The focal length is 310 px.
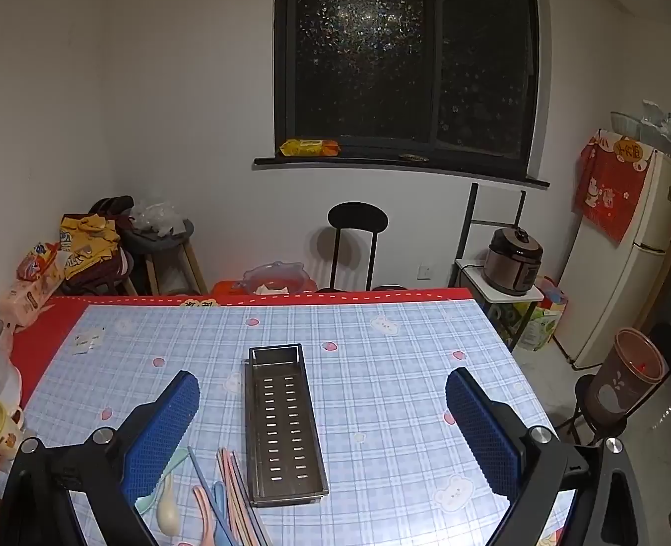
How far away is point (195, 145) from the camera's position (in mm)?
1155

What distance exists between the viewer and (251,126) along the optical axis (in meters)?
1.158

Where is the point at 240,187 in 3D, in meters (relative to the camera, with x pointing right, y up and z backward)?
(-0.419, 0.385, -1.282)

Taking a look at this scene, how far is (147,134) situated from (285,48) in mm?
720

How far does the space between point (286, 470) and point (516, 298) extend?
132.2 cm

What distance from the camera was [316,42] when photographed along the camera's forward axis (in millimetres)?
1075

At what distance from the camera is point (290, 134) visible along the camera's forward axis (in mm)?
1282

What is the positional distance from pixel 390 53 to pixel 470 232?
999mm

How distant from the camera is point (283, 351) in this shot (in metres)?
0.535

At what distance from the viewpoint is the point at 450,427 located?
0.434 m

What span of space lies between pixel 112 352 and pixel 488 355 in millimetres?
811

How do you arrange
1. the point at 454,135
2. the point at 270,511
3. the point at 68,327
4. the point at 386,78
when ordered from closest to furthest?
the point at 270,511, the point at 68,327, the point at 386,78, the point at 454,135

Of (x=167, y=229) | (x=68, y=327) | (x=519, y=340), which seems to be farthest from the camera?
(x=519, y=340)

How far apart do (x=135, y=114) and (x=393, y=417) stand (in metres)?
1.487

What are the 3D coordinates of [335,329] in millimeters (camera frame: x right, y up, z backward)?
(1, -119, -637)

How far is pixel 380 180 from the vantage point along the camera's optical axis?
52.78 inches

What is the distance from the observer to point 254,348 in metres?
0.526

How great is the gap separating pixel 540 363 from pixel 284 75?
6.732ft

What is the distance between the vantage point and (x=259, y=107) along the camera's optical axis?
112.0 centimetres

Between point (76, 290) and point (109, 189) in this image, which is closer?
point (76, 290)

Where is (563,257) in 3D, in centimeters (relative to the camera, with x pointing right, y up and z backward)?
(157.7, 12.1, -167.5)

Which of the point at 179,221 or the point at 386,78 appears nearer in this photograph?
the point at 179,221

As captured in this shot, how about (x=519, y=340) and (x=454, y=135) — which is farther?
(x=519, y=340)
